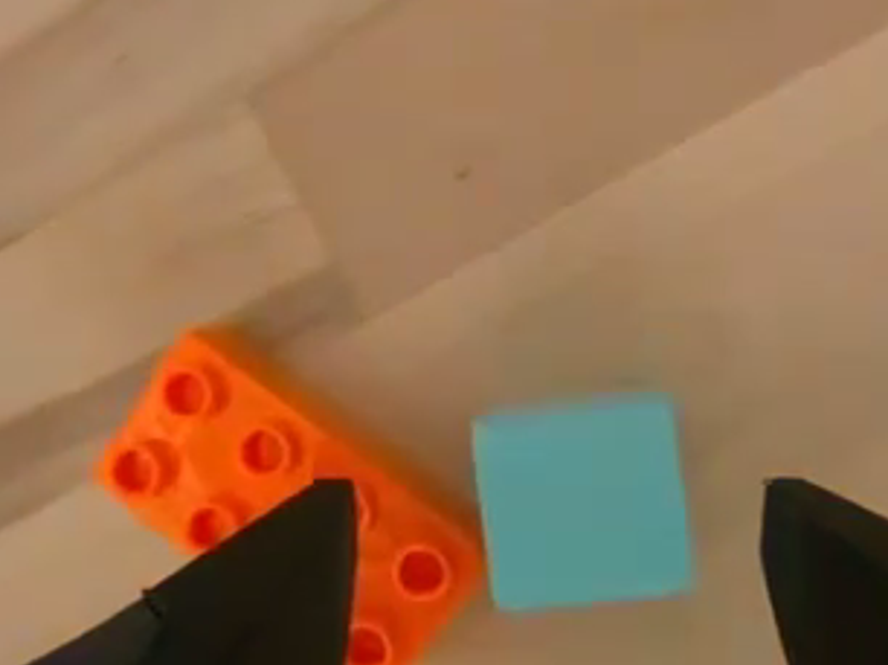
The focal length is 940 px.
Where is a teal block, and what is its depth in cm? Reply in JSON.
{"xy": [584, 500], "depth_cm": 14.3}
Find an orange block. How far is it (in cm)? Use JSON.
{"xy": [230, 463], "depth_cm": 15.8}
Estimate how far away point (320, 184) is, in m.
0.173
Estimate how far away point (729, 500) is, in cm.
17.1
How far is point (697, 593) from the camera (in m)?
0.172
